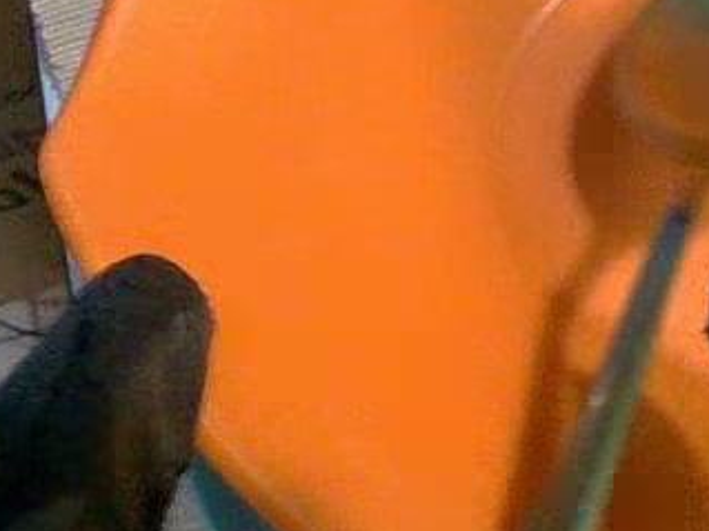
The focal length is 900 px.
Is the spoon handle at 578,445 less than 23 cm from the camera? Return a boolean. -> true
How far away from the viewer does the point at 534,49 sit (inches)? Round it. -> The point at 534,49 sits about 7 in away.
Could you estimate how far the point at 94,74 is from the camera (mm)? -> Its depth is about 129 mm.
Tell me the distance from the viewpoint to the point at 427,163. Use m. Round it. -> I'd estimate 0.16 m.
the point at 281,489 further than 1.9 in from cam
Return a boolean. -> true
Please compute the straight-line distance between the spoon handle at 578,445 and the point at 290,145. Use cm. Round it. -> Estimated: 7 cm.
